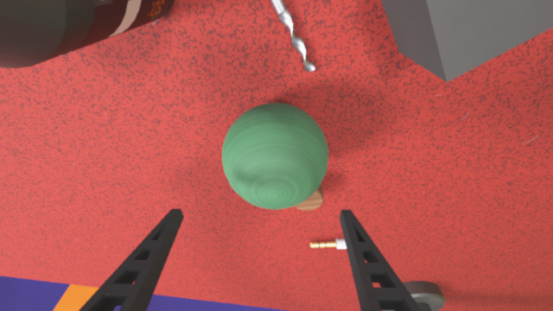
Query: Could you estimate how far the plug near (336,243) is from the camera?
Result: About 259 mm.
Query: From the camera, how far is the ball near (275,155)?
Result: About 113 mm.
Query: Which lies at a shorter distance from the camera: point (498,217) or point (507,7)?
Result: Point (507,7).
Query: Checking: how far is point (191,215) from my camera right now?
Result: About 239 mm.
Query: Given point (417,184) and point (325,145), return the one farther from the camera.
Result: Point (417,184).
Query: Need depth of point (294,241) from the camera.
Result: About 269 mm.
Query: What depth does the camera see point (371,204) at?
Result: About 226 mm.
